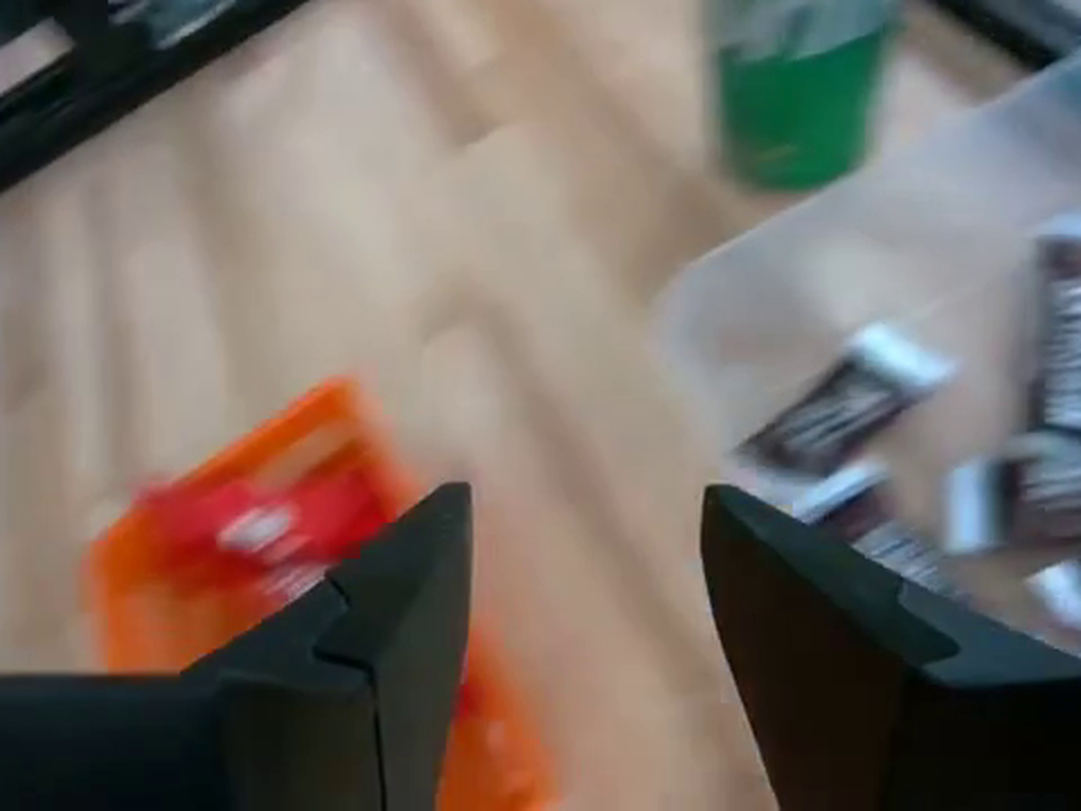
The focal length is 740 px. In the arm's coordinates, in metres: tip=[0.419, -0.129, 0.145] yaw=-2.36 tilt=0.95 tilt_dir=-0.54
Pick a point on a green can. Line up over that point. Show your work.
Green can: pixel (791, 91)
Where the gripper would land: (721, 694)
Offset right in the picture ≈ 0.054 m
Offset up in the picture ≈ 0.177 m
Picture right, in the arm's axes = (cos(yaw), sin(yaw)) = (cos(-2.36), sin(-2.36)) = (-0.710, -0.704)
Picture up, in the arm's axes = (-sin(yaw), cos(yaw)) = (0.704, -0.710)
Move = offset right × picture right + offset up × picture up = 0.054 × (-0.710, -0.704) + 0.177 × (0.704, -0.710) = (0.086, -0.164) m
Target = tip + move = (0.419, -0.129) + (0.086, -0.164) = (0.505, -0.293) m
Length of the move = √(0.086² + (-0.164)²) = 0.185 m
Lined up already (within 0.02 m)? 0.185 ≥ 0.02, so no
